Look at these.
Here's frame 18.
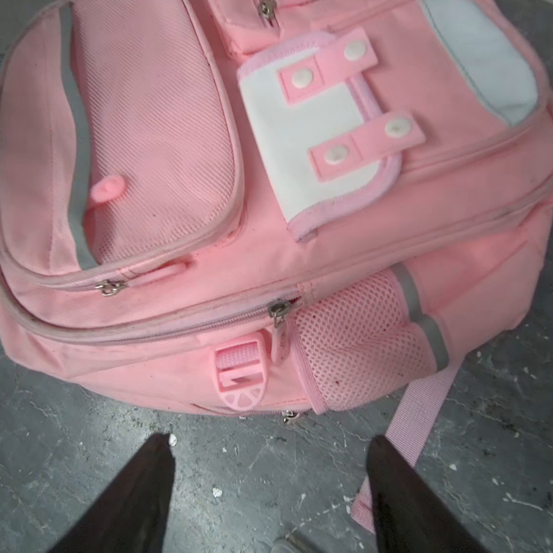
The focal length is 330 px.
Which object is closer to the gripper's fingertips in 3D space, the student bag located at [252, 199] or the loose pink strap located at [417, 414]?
The student bag

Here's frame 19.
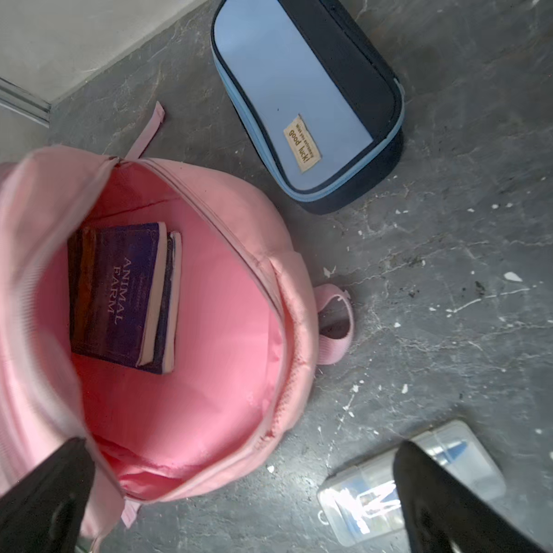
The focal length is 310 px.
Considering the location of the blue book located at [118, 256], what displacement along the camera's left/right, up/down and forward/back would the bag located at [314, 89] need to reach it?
0.18 m to the left, 0.13 m down, 0.05 m forward

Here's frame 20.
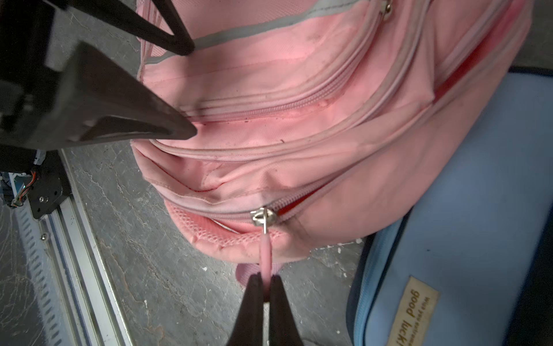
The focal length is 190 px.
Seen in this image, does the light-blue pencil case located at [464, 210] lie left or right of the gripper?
Right

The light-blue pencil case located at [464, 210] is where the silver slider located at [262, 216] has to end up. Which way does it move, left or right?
Right

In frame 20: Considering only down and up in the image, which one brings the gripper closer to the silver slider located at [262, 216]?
Up

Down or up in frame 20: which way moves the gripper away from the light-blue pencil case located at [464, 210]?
Down

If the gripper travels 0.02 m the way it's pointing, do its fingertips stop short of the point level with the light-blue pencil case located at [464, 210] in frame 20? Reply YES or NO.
YES

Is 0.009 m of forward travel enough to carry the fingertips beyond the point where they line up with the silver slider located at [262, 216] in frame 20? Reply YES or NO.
NO

